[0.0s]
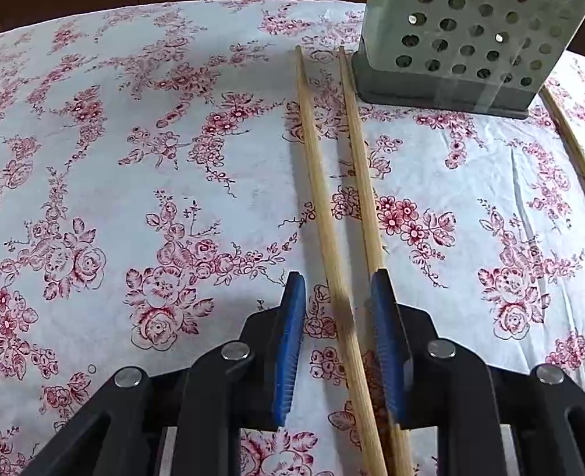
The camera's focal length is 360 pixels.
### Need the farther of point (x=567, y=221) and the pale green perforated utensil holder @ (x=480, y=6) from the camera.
point (x=567, y=221)

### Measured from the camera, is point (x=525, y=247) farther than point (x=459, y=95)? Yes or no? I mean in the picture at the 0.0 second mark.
No.

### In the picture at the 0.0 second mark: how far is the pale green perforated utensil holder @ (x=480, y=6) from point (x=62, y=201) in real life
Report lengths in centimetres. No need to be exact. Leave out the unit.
24

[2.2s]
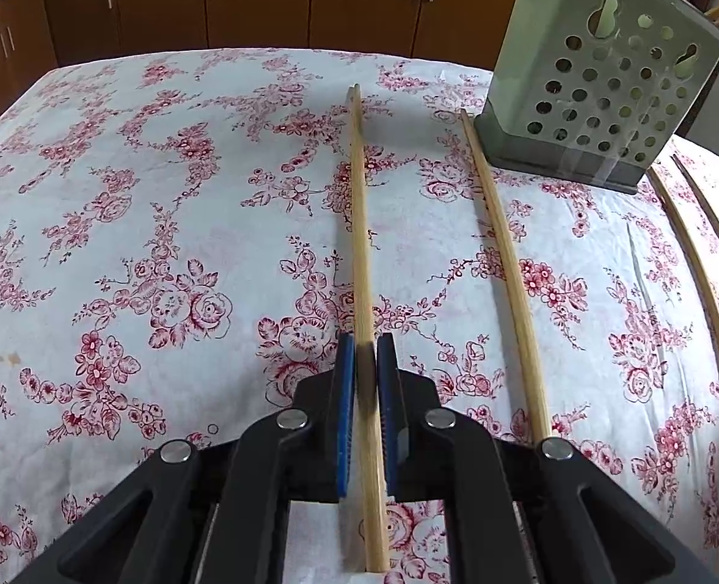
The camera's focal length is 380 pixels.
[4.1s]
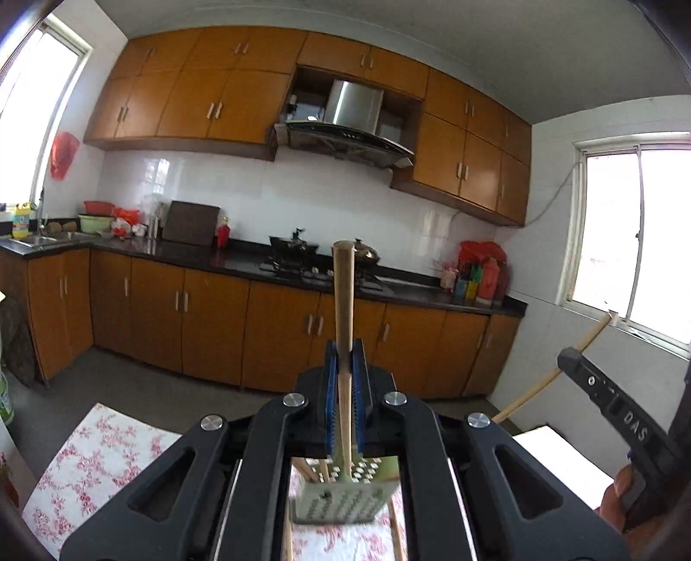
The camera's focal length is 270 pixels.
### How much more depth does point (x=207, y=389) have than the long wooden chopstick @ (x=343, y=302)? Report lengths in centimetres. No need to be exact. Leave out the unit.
126

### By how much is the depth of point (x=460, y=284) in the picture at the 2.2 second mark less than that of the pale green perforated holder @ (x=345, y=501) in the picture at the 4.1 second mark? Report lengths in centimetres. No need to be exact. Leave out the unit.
10

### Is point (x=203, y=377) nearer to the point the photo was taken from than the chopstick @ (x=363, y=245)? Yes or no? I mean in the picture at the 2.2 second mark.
Yes.

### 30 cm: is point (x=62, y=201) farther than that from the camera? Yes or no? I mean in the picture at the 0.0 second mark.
No.

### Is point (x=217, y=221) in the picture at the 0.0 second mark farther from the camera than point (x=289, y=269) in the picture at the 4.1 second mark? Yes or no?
No.

